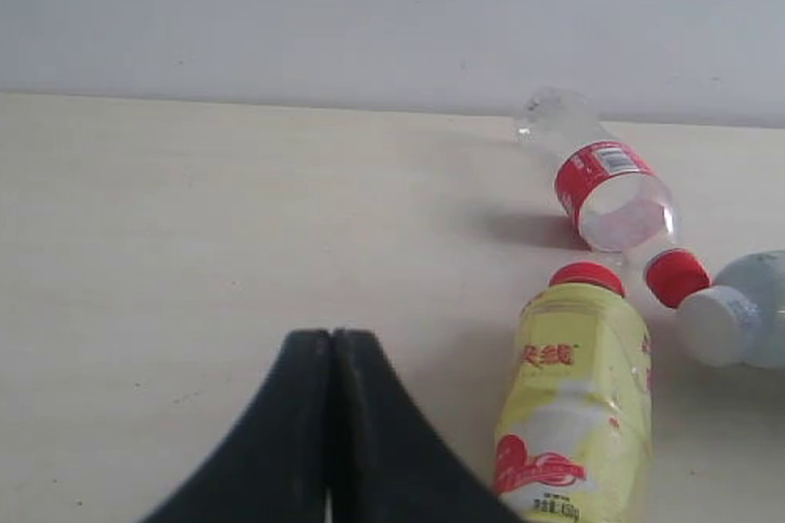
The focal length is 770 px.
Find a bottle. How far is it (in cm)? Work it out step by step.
Position in the image: (572, 435)
Edges: (496, 429), (650, 427)
Apparent span = √((650 - 496)² + (429 - 427)²) = 154 px
Physical span ≈ 6.3 cm
Depth = focal length × physical span / apparent span = 770 × 6.3 / 154 = 31.5 cm
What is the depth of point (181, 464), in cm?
34.5
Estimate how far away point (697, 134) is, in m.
0.728
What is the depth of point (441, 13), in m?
0.673
